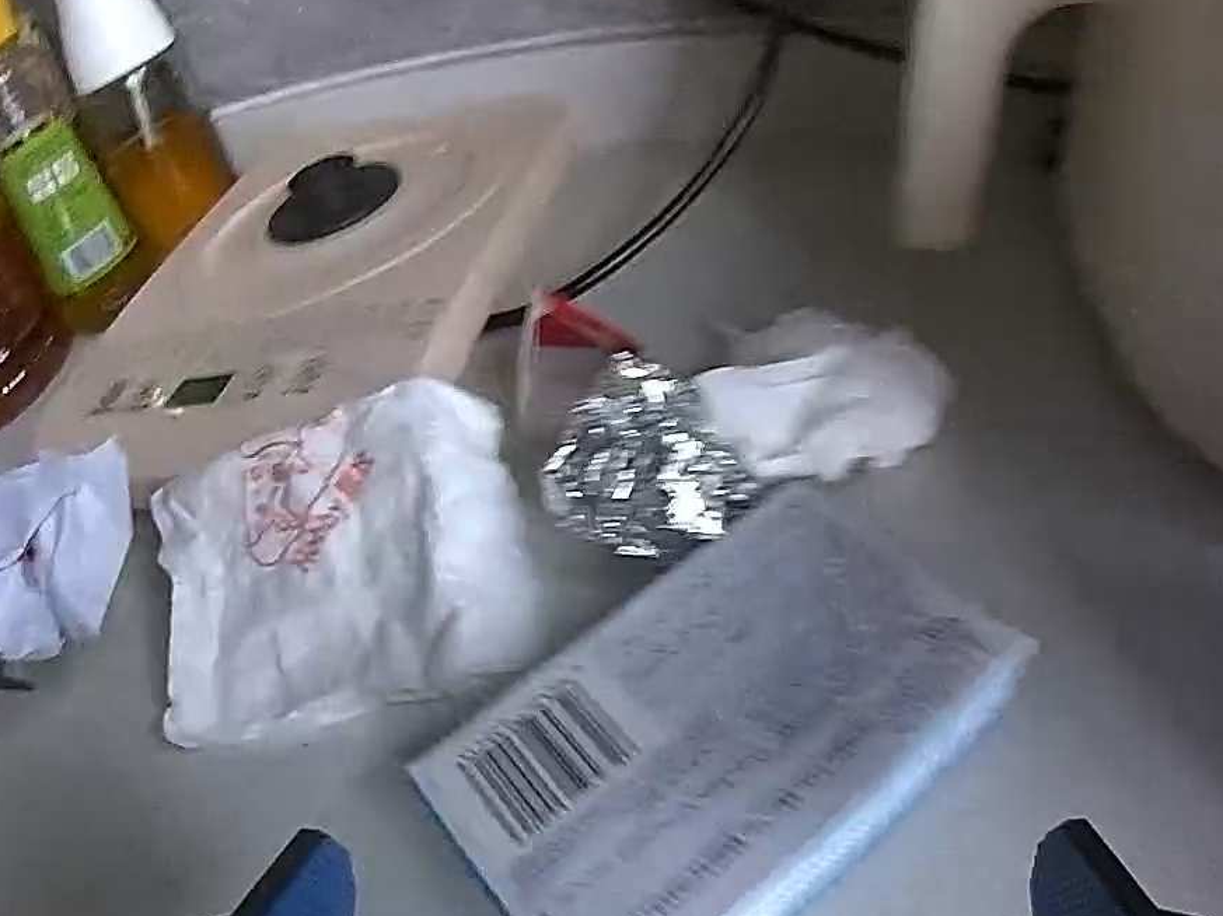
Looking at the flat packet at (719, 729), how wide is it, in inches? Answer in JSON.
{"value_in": 2.6}
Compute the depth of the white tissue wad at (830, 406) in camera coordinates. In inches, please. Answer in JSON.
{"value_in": 7.7}
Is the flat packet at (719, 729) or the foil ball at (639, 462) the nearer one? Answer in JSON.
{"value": "flat packet"}
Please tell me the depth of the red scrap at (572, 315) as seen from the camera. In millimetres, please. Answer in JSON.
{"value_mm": 223}
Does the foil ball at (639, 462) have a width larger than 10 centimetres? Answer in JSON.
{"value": false}
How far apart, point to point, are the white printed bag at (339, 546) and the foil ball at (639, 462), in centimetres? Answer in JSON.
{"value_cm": 7.7}
